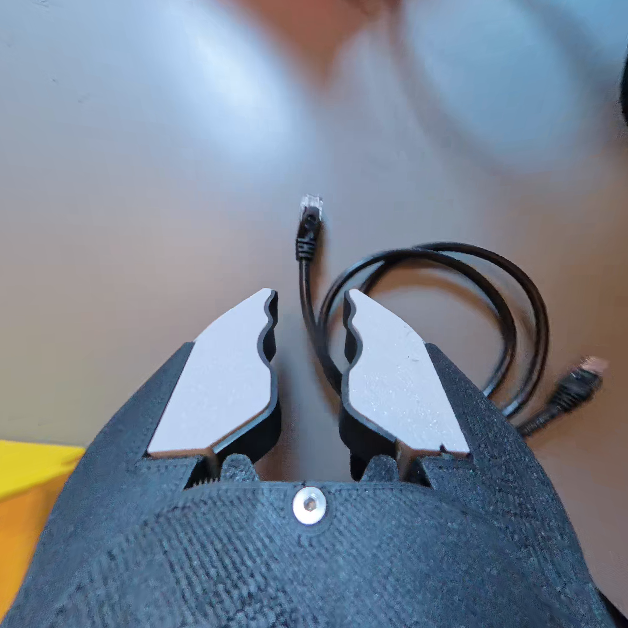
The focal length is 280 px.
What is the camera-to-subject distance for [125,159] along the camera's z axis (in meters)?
0.167

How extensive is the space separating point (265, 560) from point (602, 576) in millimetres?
234

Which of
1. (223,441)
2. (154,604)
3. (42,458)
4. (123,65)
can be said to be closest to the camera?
(154,604)

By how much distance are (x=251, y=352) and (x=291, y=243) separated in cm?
9.8

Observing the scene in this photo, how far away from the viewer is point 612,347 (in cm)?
17.6

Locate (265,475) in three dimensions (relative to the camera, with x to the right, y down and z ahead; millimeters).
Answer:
(-26, 88, 155)

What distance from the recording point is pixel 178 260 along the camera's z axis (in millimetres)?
163

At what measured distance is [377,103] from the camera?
0.182 m

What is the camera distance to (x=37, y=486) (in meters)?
0.100

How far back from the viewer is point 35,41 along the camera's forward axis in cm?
16.9

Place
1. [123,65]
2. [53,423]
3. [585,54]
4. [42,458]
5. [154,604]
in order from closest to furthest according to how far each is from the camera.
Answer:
[154,604] < [42,458] < [53,423] < [123,65] < [585,54]

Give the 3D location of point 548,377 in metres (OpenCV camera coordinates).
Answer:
(0.142, 0.038, 0.171)

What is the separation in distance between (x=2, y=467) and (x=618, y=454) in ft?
1.017

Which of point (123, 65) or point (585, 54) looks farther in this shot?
point (585, 54)

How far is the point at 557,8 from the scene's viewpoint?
7.78 inches

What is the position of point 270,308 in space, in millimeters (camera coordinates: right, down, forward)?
(-18, -2, 114)

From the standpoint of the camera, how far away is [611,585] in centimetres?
16.1

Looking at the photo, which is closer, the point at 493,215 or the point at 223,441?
the point at 223,441

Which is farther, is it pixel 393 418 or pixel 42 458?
pixel 42 458

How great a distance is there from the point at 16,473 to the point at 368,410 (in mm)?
136

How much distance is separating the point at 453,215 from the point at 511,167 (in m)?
0.053

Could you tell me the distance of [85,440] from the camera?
150 millimetres

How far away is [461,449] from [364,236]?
134mm
